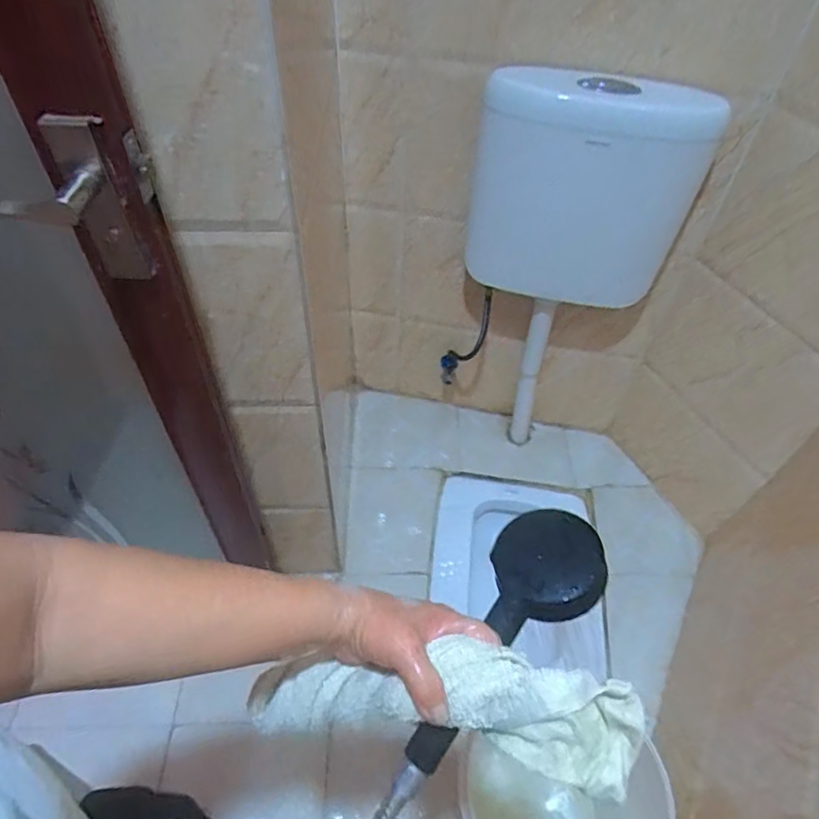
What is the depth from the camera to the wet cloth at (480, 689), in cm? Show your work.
Opposite edges: (262, 674), (641, 749)
Actual size across the line of sight: about 26.4 cm
Apparent size = sqrt((641 - 262)^2 + (749 - 674)^2) = 386 px
Focal length: about 580 px
Depth = focal length * actual size / apparent size = 580 * 26.4 / 386 = 39.7 cm
